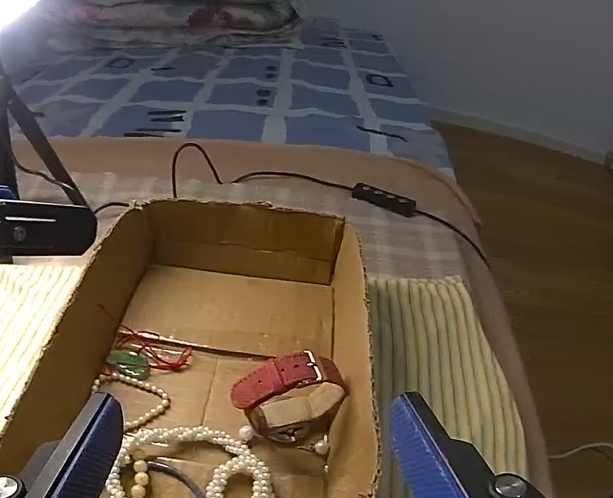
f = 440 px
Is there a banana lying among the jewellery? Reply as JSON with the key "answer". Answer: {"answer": "no"}
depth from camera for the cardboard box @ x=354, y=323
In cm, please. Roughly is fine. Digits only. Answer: 27
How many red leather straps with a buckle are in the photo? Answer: Just one.
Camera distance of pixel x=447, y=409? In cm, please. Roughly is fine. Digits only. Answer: 27
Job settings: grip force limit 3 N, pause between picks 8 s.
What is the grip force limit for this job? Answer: The grip force limit is 3 N.
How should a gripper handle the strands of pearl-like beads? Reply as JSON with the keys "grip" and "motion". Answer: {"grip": "gentle, closing lightly around the beads", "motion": "lift slowly so the strands do not snag or snap"}
